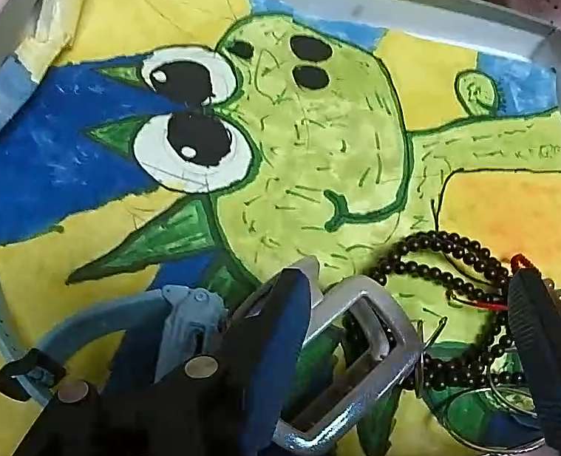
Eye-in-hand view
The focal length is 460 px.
Which is nearest the camera out of pixel (167, 26) and pixel (349, 439)?

pixel (349, 439)

Does the camera see pixel (245, 174) at a greater distance than pixel (400, 446)? True or false?

True

How far does pixel (98, 352) lie from the point of view of this shot, in cm? Leave out the unit.

15.4

Could you work out the distance between pixel (98, 352) and pixel (375, 352), in cm? Leave out the unit.

9.9

What's the distance from my viewpoint to pixel (375, 352), in cm? Leave out the unit.

14.3

what depth is pixel (38, 41) at
Use cm. Leave out the unit.

19.1

Pixel (349, 439) and pixel (38, 41): distance, in cm? Leave out the unit.

22.2

Tell me how far it is between pixel (400, 446) and pixel (167, 26). Use cm. Leave out the unit.

22.5

